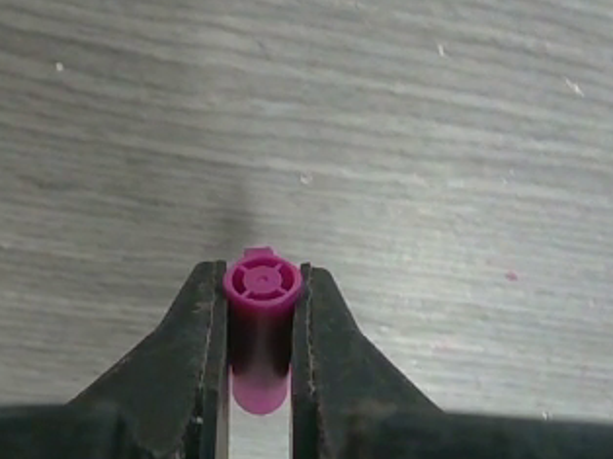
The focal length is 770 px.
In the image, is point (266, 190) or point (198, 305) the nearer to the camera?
point (198, 305)

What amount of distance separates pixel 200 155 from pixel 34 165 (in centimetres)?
3.5

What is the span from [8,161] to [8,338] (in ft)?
0.127

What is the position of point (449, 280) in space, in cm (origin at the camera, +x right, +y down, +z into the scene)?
(3.4, 1.2, 18.5)

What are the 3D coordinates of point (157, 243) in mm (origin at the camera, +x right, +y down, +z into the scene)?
(-33, 3, 167)

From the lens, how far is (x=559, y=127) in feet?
0.605

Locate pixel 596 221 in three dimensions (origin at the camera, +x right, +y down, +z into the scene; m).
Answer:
(0.071, -0.002, 0.191)

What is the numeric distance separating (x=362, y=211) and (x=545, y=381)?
0.066 meters

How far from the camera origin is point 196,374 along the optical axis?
0.093m

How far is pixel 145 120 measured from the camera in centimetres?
16.2

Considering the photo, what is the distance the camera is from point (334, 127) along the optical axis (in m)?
0.172

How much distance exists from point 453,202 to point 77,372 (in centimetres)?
9.4

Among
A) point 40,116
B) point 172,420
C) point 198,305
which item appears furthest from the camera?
point 40,116

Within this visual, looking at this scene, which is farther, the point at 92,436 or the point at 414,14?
the point at 414,14

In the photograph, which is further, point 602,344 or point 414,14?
point 602,344

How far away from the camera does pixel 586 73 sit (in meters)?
0.184

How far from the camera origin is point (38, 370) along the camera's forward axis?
0.546 ft

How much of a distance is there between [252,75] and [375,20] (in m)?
0.030

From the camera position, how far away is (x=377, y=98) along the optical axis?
173mm

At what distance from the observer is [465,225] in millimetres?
183

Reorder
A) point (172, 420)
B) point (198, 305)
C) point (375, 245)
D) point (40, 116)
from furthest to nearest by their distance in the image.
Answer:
point (375, 245) → point (40, 116) → point (198, 305) → point (172, 420)

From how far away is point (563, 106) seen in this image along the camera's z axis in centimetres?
18.4

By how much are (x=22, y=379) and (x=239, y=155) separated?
69 millimetres
